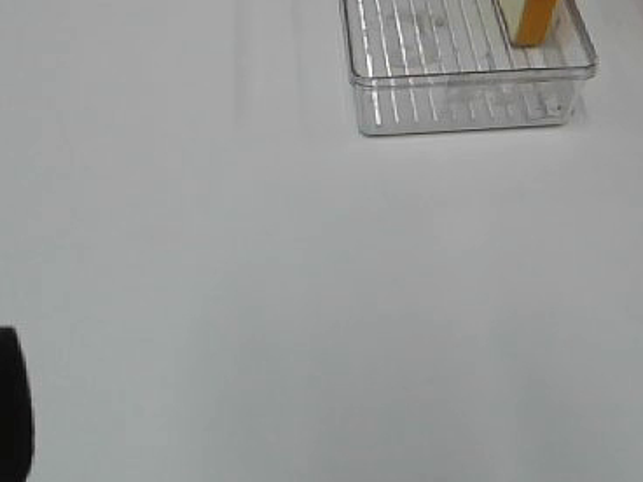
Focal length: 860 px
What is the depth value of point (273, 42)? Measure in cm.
about 52.2 cm
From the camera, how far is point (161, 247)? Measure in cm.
about 43.5 cm
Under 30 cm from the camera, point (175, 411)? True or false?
false
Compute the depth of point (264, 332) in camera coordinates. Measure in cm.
about 40.5 cm
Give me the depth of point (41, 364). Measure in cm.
about 39.9 cm
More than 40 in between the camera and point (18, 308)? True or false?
false
